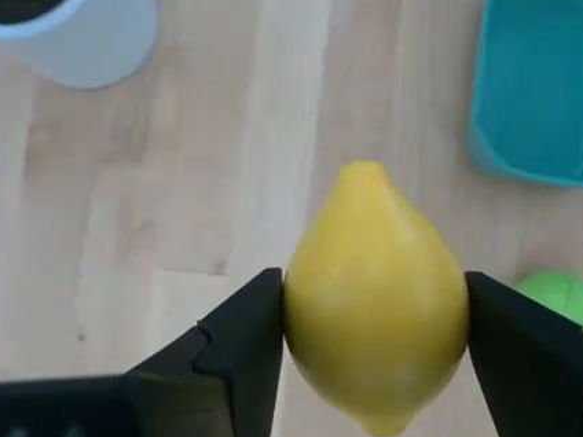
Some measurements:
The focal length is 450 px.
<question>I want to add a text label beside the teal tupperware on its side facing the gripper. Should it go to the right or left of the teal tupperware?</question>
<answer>Left</answer>
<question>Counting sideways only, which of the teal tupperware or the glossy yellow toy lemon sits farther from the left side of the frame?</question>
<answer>The teal tupperware</answer>
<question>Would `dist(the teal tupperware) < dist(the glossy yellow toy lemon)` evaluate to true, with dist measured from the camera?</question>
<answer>No</answer>
